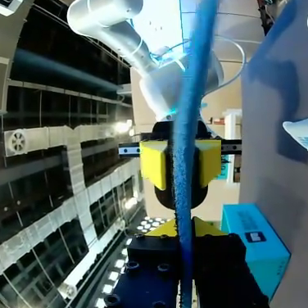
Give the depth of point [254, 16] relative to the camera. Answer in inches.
60.0 in

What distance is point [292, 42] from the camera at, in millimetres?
248 mm

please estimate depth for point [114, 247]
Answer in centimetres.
627.1 cm

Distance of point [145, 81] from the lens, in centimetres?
33.4 cm

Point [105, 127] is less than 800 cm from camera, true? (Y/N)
Y

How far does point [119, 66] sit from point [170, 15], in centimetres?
552.0 cm

